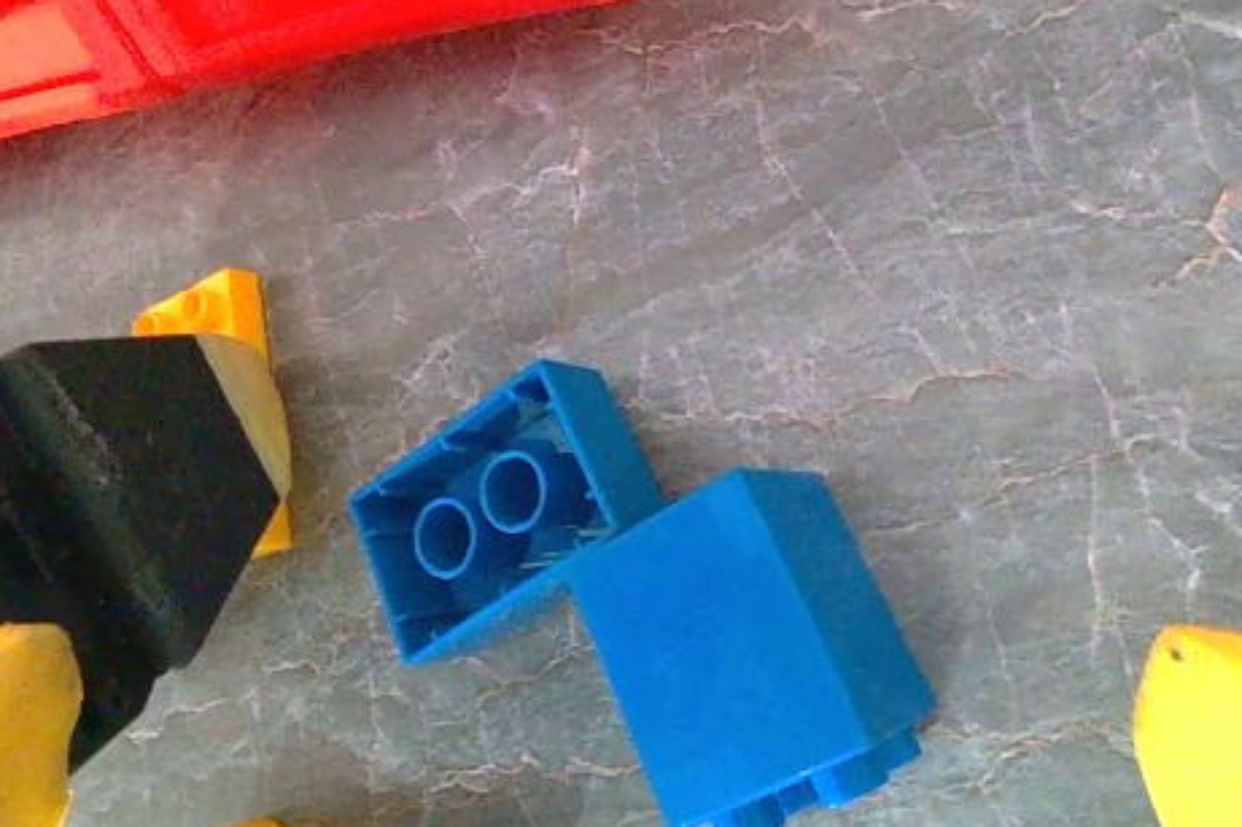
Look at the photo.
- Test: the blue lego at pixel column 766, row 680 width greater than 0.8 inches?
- yes
